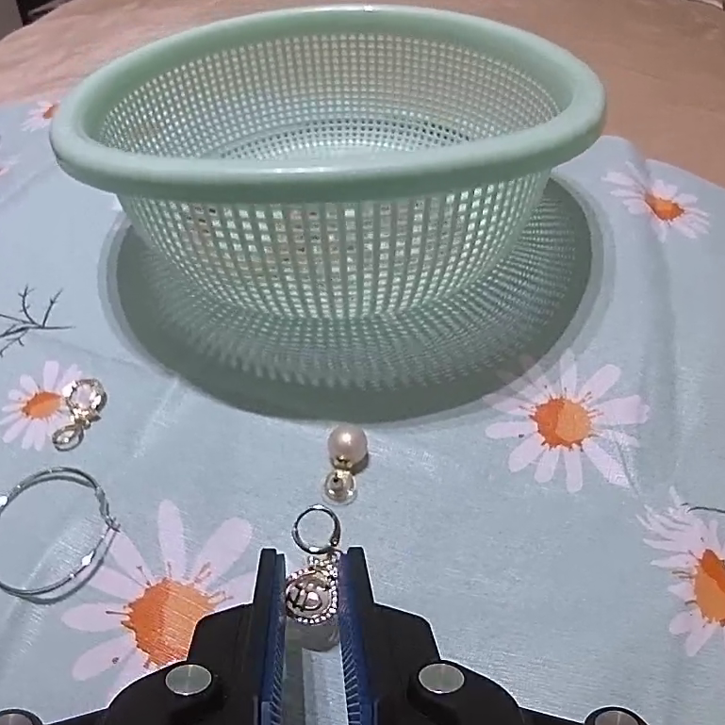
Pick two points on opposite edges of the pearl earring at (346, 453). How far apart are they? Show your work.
Physical span: about 2.4 cm
Edges: (342, 504), (349, 424)
Span in the image = sqrt((349 - 342)^2 + (504 - 424)^2) = 80 px
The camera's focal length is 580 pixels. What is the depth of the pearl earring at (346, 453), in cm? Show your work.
Distance = focal length * physical span / span in the image = 580 * 2.4 / 80 = 17.4 cm
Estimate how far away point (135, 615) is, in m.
0.144
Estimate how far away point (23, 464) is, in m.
0.181
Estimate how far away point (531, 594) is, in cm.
13.8
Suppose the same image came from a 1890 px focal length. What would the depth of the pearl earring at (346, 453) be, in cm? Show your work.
Distance = focal length * physical span / span in the image = 1890 * 2.4 / 80 = 56.7 cm
